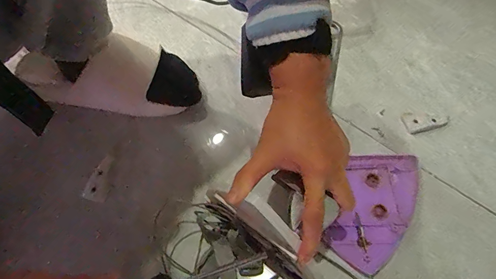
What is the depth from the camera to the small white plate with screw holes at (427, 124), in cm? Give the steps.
Edge pixels: (400, 118), (449, 121)
Actual size across the line of sight ≈ 6.5 cm
Apparent size = √((449 - 400)² + (121 - 118)²) = 49 px
Focal length ≈ 340 px
Distance = focal length × actual size / apparent size = 340 × 6.5 / 49 = 45.1 cm
